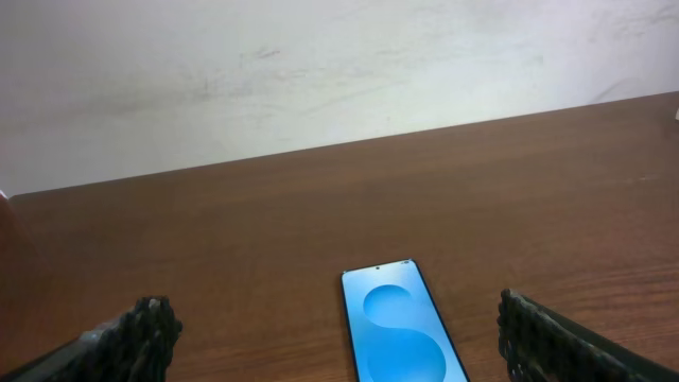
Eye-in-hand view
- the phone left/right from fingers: 5 cm right.
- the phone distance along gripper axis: 11 cm.
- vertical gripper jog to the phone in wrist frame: 15 cm down.
